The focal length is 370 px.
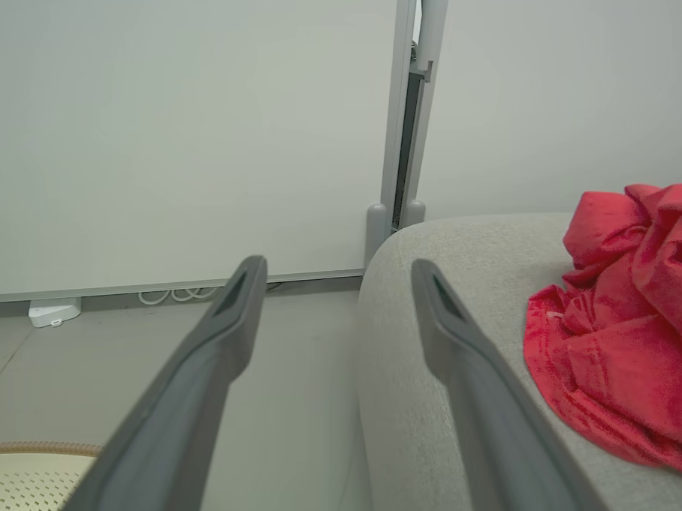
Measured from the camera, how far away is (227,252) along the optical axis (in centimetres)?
74.6

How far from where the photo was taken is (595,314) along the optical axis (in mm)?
260

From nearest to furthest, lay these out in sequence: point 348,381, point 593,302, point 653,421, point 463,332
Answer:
point 463,332 → point 653,421 → point 593,302 → point 348,381

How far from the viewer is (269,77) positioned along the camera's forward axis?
1.873ft

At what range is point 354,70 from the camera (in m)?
0.582

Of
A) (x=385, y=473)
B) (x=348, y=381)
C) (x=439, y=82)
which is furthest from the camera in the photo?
(x=348, y=381)

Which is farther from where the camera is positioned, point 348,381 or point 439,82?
point 348,381

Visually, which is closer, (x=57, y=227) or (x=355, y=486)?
(x=355, y=486)

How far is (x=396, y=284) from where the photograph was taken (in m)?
0.400

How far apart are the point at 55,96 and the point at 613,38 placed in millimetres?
913

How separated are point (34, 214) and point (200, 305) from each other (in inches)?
13.92

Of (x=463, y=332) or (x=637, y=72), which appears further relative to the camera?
(x=637, y=72)

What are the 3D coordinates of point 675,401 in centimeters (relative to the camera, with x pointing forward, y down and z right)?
(19.8, 8.2, 18.8)

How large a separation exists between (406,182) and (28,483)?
0.725 m

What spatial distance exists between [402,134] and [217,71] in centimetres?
32.7

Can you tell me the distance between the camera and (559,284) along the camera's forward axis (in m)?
0.336

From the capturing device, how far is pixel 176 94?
1.852 ft

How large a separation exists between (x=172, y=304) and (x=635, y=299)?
83.8cm

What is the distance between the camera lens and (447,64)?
1.963 feet

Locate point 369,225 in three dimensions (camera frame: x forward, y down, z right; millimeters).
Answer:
(755, -62, 56)

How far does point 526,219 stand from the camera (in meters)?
0.466

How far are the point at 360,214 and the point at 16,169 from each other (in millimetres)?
602

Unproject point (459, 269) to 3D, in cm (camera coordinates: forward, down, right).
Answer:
(37.2, 1.4, 11.9)
